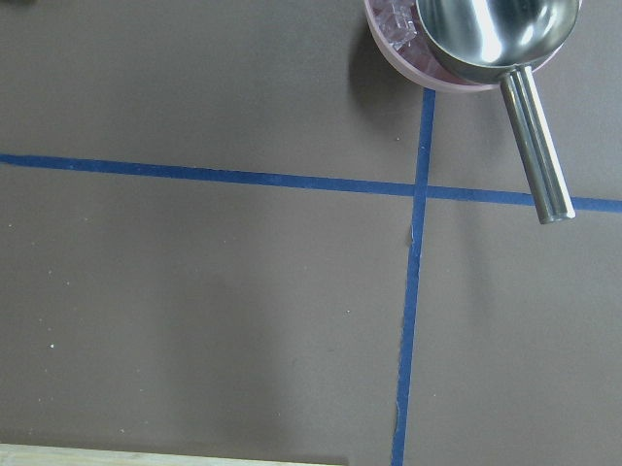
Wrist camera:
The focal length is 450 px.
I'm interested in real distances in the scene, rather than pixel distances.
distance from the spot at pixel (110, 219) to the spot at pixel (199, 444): 201 mm
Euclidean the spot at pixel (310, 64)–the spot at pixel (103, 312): 267 mm
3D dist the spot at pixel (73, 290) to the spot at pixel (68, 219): 59 mm
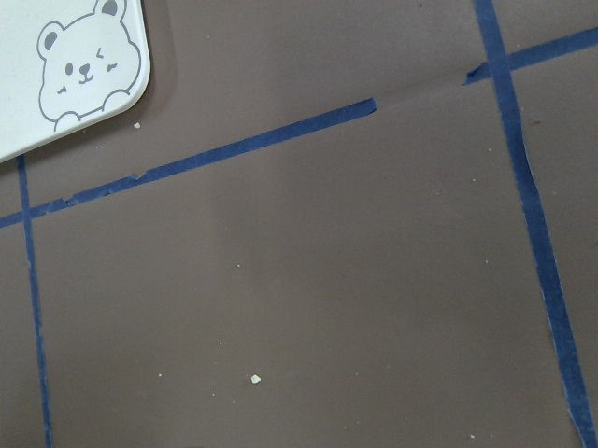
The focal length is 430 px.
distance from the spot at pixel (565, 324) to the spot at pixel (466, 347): 52 mm
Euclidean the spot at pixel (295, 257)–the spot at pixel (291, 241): 11 mm
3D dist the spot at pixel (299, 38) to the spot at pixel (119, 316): 252 mm
